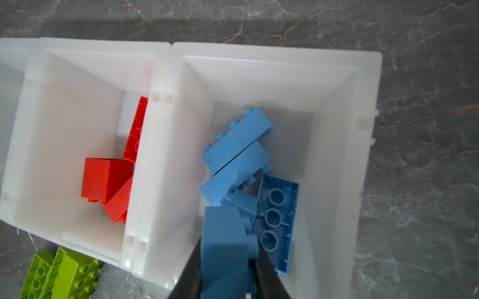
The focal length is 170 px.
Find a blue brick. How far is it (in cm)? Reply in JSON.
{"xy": [248, 130], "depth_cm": 14.0}
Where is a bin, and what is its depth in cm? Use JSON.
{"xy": [313, 88], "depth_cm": 11.2}
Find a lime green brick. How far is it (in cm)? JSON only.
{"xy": [75, 269], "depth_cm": 17.2}
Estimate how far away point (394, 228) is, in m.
0.14
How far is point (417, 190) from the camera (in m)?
0.14
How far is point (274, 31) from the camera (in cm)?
17.5
